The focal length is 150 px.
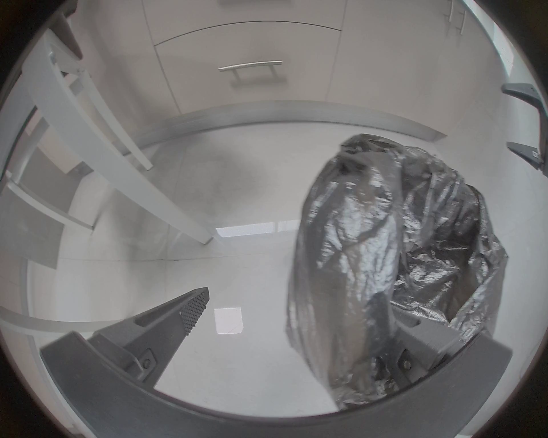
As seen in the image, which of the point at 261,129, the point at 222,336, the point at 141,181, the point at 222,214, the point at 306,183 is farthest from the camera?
the point at 261,129

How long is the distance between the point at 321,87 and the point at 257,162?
0.31m

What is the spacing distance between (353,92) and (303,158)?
0.29m

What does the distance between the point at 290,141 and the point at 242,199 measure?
26.3cm

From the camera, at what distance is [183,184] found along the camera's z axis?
1.244 ft

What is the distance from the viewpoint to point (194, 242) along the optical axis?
314 millimetres

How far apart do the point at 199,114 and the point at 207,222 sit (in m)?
0.38

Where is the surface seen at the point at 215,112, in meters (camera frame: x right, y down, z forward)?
(-0.197, -0.358, 0.407)

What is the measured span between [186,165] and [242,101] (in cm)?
25.9

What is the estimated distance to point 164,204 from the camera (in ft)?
0.54

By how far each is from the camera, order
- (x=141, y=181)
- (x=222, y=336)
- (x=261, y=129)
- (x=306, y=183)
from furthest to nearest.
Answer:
(x=261, y=129), (x=306, y=183), (x=222, y=336), (x=141, y=181)

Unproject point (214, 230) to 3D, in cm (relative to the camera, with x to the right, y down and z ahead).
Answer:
(-13.7, 2.6, 32.7)

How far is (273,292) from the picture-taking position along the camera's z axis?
0.911 feet

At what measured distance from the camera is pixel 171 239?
314mm

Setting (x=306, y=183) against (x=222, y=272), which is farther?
(x=306, y=183)

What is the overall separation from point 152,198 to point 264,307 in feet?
0.87

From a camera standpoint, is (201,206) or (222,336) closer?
(222,336)

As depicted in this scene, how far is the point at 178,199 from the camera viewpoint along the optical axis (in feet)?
1.18

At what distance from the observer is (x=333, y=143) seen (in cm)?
45.6

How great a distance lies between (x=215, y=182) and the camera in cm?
38.2

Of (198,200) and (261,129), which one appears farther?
(261,129)

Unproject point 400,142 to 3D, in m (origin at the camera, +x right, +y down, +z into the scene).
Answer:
(0.587, -0.358, 0.505)

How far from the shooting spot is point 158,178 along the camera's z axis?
0.39 m
